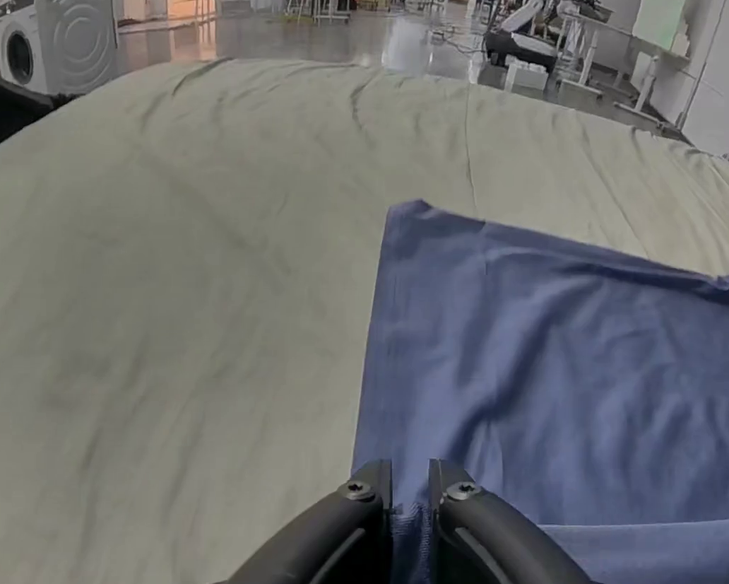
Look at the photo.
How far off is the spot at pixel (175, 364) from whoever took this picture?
26.2 centimetres
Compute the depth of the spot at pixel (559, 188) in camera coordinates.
49.7 centimetres
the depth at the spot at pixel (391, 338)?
28.4 centimetres
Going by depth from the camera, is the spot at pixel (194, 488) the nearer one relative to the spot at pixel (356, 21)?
Yes
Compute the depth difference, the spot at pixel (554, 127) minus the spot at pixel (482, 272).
36.2 centimetres
